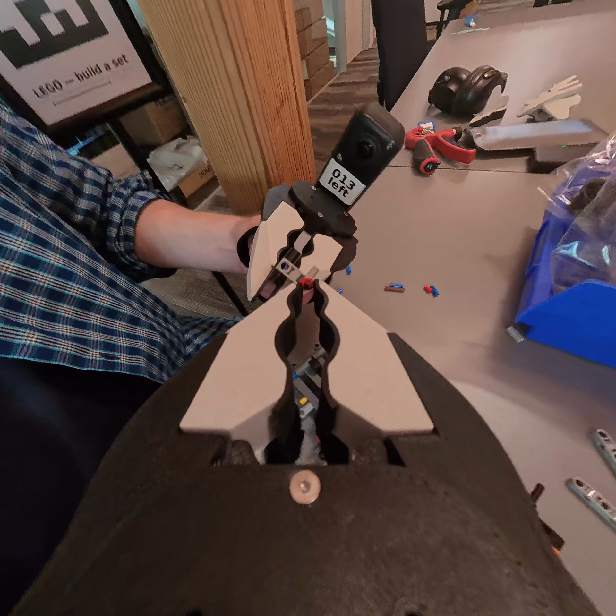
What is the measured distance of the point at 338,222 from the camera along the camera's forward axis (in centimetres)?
23.8

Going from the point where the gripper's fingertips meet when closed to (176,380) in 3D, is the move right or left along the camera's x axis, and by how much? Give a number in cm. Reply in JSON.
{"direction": "left", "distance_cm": 3.9}

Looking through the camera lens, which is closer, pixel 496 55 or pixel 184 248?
pixel 184 248

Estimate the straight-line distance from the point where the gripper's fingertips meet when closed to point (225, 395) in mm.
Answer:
93

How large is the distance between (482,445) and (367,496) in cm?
3.2

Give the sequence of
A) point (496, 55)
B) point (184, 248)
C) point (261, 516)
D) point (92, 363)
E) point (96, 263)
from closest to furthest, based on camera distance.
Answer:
1. point (261, 516)
2. point (92, 363)
3. point (96, 263)
4. point (184, 248)
5. point (496, 55)

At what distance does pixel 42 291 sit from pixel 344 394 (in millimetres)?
278

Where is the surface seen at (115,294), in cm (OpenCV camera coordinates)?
(-20.7, -1.5, 27.8)

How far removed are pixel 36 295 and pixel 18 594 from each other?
22.5 centimetres

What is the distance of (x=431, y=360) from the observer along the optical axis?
272mm

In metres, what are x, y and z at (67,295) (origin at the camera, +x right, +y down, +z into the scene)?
(-0.216, -0.011, 0.232)

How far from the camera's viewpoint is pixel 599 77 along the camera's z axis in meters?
0.573

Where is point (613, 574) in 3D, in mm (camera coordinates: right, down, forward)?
(200, 174, 169)

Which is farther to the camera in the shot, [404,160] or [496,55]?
[496,55]

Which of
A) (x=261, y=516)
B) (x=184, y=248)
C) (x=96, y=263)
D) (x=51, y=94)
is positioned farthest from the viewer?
(x=51, y=94)

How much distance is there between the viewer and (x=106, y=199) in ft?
1.089

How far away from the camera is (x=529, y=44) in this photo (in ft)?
2.528

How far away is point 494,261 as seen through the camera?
0.330 meters

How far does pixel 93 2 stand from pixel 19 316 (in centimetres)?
52.0

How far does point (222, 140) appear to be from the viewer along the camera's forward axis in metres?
0.503

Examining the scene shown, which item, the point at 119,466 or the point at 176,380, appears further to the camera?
the point at 176,380

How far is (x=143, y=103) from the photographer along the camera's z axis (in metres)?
0.491

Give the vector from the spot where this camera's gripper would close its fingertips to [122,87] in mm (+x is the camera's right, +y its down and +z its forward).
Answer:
(-335, -381, 312)

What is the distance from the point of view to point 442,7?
3.855ft

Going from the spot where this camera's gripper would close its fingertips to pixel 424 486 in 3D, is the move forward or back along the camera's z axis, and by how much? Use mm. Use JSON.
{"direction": "back", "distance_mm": 103}

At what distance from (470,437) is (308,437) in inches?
8.38

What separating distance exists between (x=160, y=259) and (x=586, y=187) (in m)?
0.481
